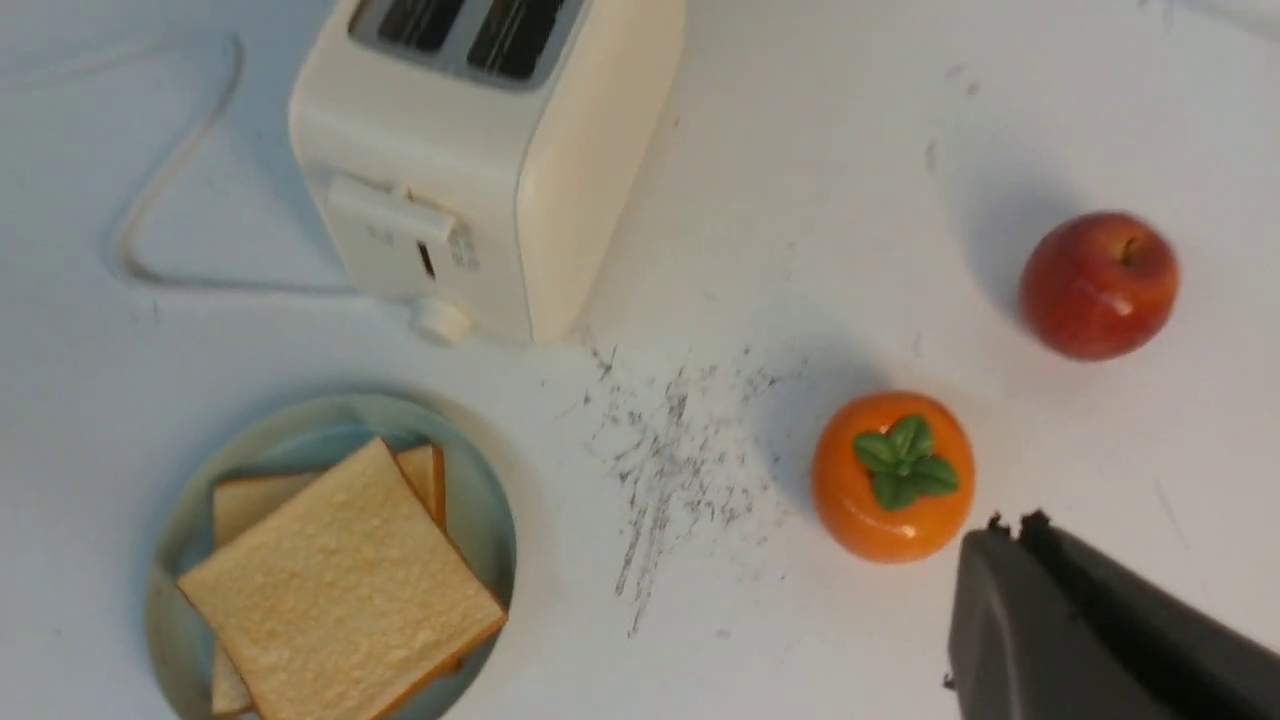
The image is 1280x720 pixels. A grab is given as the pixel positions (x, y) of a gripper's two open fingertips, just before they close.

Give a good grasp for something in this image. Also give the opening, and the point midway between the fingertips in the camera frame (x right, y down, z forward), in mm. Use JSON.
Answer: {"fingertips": [[815, 431], [960, 535]], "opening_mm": 90, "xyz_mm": [119, 56, 478]}

